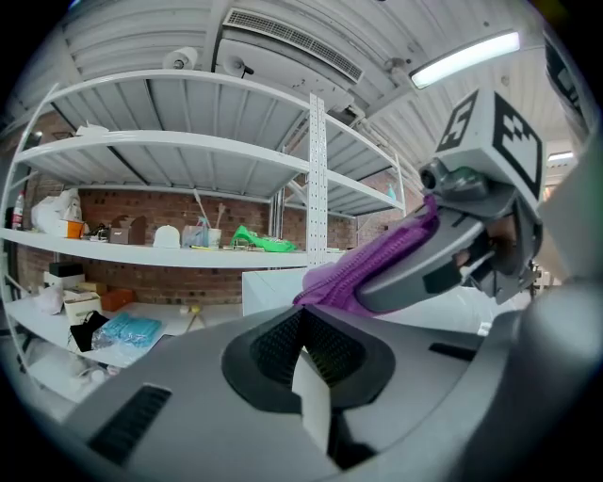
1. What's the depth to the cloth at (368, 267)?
Approx. 10.2 centimeters.
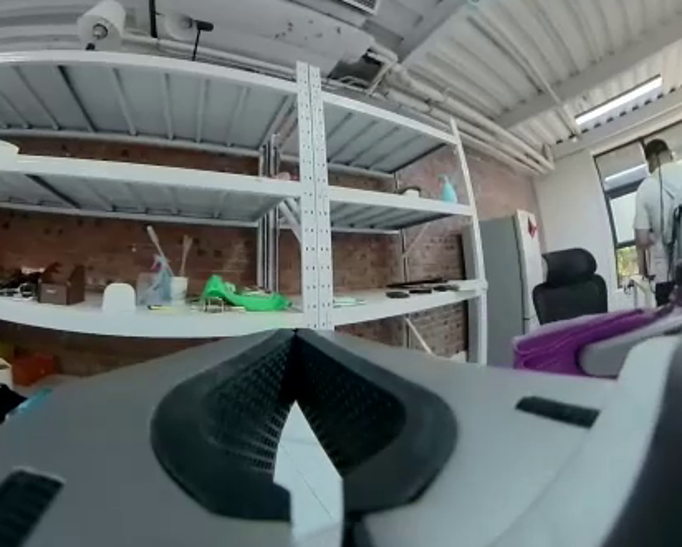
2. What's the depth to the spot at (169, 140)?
Approx. 98.1 centimeters.
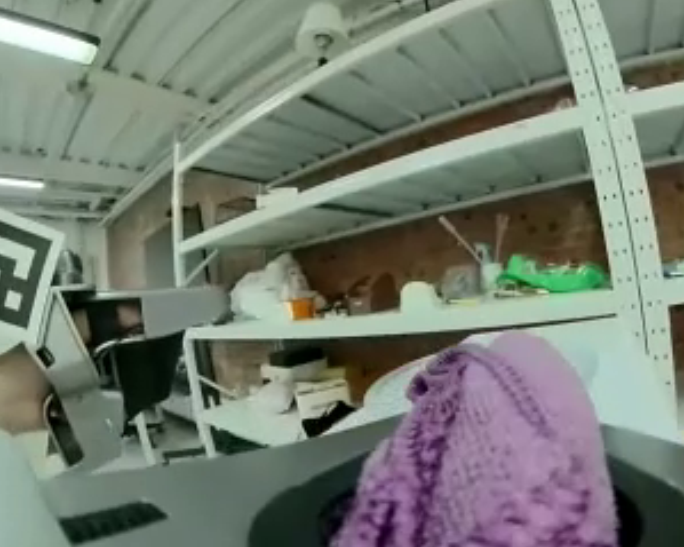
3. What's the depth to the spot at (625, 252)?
Approx. 53.1 centimeters.
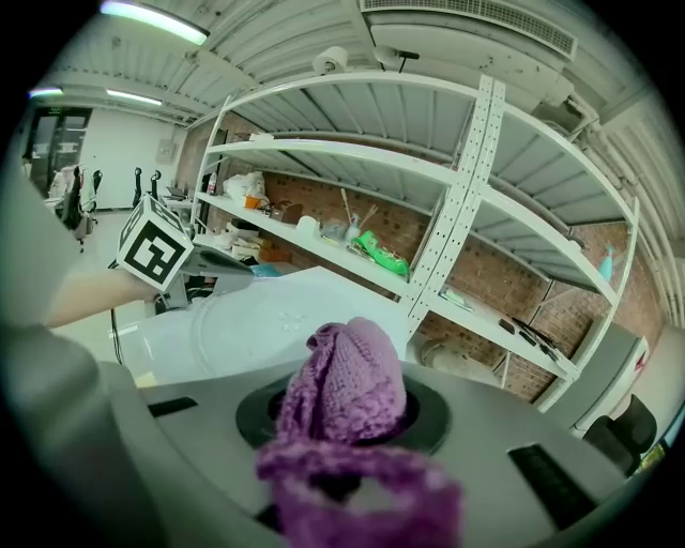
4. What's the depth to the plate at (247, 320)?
Approx. 19.5 centimeters.
